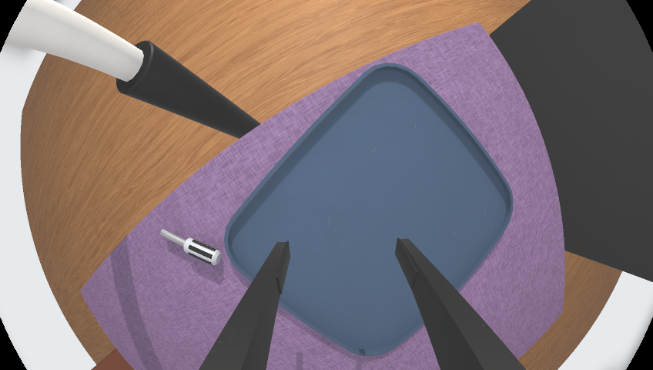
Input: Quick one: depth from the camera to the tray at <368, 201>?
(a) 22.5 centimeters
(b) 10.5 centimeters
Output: (a) 22.5 centimeters
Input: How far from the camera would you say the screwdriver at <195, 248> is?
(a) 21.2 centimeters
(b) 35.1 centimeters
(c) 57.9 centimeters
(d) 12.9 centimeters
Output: (a) 21.2 centimeters
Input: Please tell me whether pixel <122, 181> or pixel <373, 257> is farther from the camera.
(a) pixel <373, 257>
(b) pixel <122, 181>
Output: (b) pixel <122, 181>
